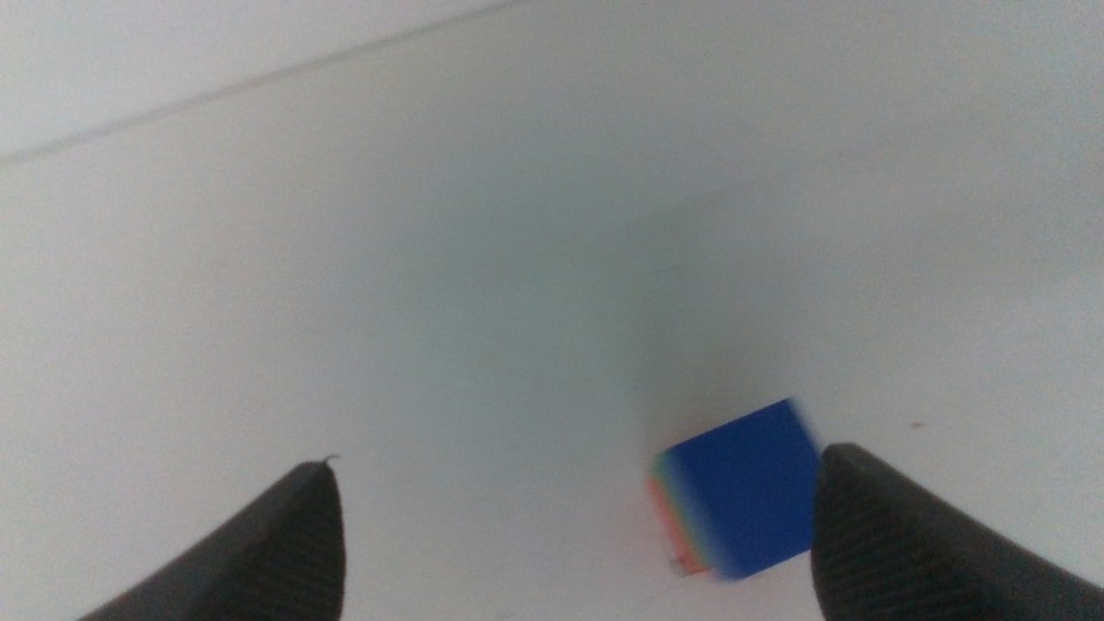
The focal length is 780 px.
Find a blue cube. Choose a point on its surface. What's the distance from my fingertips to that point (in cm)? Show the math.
Where the fingertips would meet: at (577, 514), depth ≈ 11.9 cm
Blue cube: at (746, 502), depth ≈ 27.2 cm
Ahead = object depth − fingertip depth = 27.2 − 11.9 = 15.3 cm
Right of the fingertips ≈ 6.4 cm
Down from the fingertips ≈ 3.6 cm
Straight-line distance = √(ahead² + right² + down²) = √(15.3² + 6.4² + 3.6²) = 17.0 cm
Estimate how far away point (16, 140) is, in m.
0.48
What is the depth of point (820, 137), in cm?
48.0
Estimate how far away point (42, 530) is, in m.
0.43
